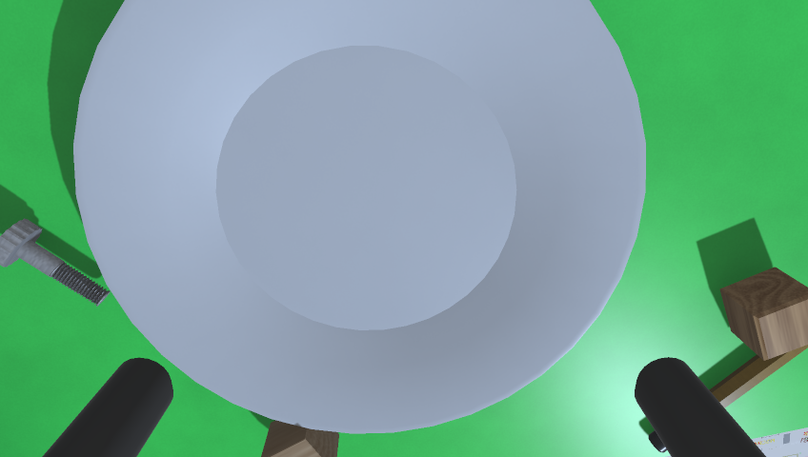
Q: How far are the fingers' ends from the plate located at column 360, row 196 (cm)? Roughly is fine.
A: 12
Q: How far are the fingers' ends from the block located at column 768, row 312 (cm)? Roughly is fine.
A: 19
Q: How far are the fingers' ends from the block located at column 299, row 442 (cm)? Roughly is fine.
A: 16
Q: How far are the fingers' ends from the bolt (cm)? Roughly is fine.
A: 18
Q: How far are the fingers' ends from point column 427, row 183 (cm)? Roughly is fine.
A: 12
